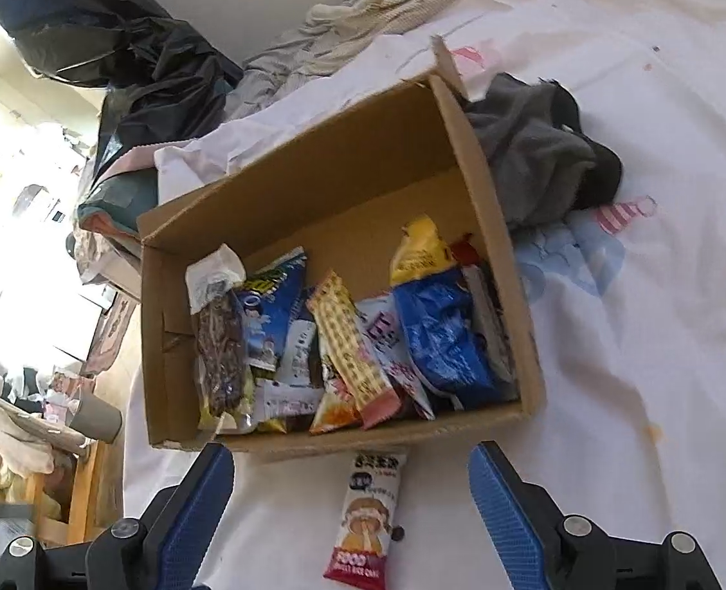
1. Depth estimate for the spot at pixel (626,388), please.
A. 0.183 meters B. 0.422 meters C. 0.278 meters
A
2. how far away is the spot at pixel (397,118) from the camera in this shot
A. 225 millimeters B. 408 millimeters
A
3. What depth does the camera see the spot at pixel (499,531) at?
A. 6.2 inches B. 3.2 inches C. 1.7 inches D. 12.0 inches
B
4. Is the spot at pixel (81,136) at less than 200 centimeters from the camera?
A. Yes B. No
B
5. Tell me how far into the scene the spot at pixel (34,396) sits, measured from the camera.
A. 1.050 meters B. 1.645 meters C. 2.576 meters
B
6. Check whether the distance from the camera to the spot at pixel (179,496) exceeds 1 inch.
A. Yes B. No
A
